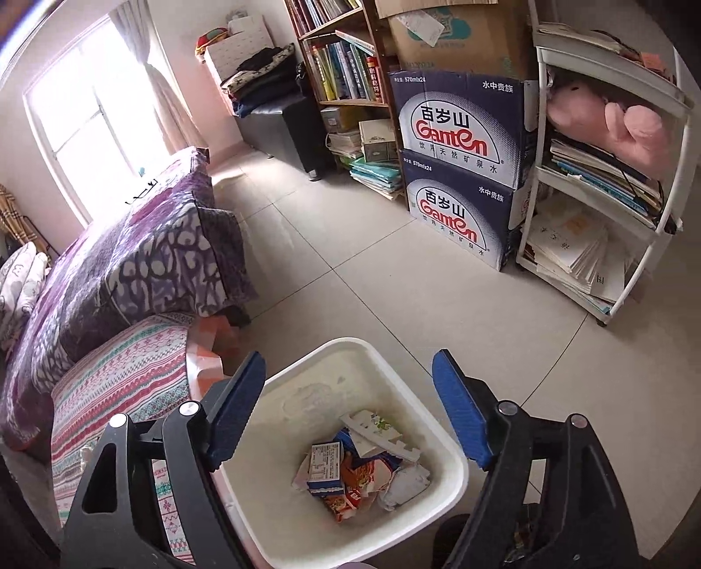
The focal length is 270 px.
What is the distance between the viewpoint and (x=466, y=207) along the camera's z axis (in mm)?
602

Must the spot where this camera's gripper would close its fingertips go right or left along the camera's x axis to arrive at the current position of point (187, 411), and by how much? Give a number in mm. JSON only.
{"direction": "left", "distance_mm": 53}

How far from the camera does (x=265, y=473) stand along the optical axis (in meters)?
0.289

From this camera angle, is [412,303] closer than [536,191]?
No

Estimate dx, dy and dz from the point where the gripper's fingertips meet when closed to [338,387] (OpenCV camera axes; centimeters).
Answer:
(-1.7, 10.4, 22.7)

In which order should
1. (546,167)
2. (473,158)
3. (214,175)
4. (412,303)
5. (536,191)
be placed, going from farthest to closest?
(214,175)
(412,303)
(473,158)
(536,191)
(546,167)

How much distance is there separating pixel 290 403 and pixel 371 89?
2.710ft

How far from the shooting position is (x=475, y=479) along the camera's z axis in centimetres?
35.3

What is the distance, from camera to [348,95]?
2.689 ft

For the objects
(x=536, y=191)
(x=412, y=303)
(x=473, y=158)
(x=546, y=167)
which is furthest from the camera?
(x=412, y=303)

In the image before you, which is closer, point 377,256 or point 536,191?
point 536,191

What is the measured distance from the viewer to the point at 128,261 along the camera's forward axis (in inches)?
17.49

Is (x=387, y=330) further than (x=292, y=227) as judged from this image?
No

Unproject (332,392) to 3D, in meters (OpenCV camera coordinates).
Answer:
(-0.025, 0.148, 0.357)

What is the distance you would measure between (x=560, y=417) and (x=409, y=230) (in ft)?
2.176

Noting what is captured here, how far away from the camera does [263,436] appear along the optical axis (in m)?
0.324

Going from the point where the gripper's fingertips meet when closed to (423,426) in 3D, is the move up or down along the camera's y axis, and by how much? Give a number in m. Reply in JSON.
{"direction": "down", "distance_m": 0.109}

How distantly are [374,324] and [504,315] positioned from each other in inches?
12.11

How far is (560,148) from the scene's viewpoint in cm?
33.6

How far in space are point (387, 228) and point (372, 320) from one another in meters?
0.345

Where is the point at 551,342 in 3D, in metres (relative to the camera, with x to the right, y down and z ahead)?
(0.446, 0.126, 0.467)

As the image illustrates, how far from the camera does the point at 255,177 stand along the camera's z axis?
1482 mm

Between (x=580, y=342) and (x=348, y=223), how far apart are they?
2.565 feet

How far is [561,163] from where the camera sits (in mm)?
351

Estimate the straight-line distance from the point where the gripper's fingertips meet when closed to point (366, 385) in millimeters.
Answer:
259

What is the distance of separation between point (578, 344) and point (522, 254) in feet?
0.871

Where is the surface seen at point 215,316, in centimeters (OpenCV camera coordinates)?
(-31.2, 7.0, 56.7)
